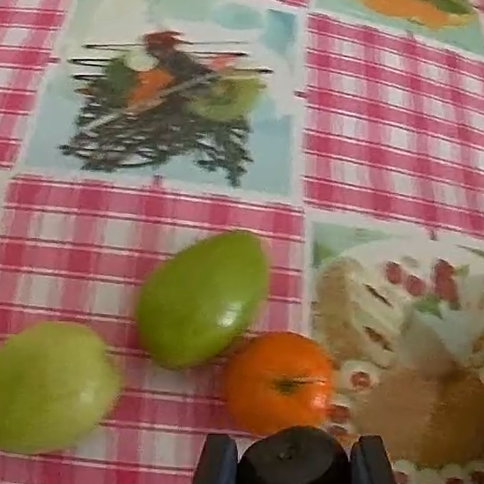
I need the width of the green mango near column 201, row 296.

1.3 inches wide.

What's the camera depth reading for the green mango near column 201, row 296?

6.7 inches or so.

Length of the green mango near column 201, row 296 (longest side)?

Estimated 2.0 inches.

